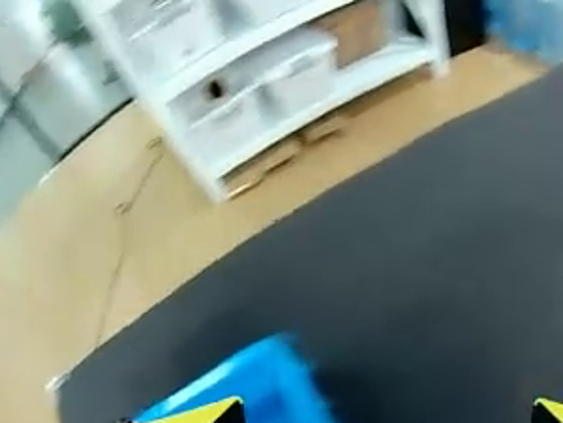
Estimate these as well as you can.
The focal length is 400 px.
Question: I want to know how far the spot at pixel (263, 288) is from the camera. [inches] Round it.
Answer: Around 15 inches.

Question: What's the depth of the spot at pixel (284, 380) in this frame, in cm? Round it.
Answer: The spot at pixel (284, 380) sits about 26 centimeters away.

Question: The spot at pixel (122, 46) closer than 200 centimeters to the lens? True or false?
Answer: True

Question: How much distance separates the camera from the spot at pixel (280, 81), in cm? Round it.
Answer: The spot at pixel (280, 81) sits about 144 centimeters away.

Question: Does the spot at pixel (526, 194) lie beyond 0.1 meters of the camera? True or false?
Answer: True

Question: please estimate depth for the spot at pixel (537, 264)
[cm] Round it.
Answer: 29 centimeters or so.

